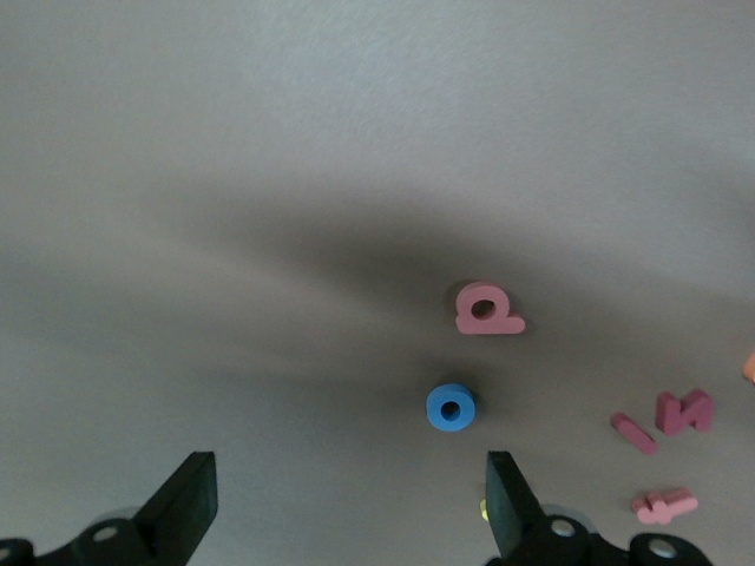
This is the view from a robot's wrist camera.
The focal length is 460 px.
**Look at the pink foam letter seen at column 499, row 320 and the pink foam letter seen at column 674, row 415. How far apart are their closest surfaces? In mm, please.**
85 millimetres

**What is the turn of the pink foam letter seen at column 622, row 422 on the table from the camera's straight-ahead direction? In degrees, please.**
51 deg

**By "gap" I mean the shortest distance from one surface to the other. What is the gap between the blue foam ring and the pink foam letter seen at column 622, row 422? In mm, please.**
75 millimetres

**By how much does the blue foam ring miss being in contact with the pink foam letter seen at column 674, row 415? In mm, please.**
96 millimetres

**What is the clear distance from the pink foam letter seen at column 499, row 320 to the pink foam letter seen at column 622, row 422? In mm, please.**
76 millimetres

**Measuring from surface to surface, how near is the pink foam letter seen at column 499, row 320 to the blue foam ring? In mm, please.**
31 millimetres

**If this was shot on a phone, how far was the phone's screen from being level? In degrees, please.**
18 deg

